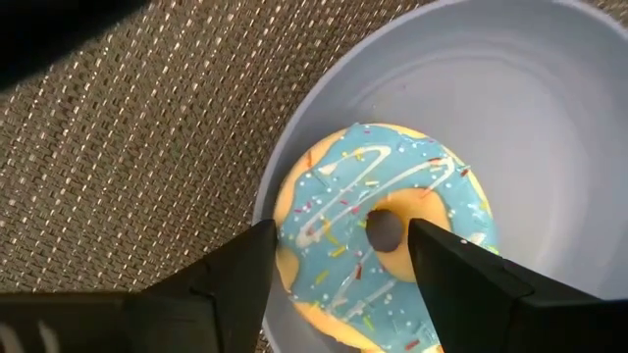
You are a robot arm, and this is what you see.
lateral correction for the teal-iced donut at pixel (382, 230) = right
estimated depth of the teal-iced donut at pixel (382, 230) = 120 mm
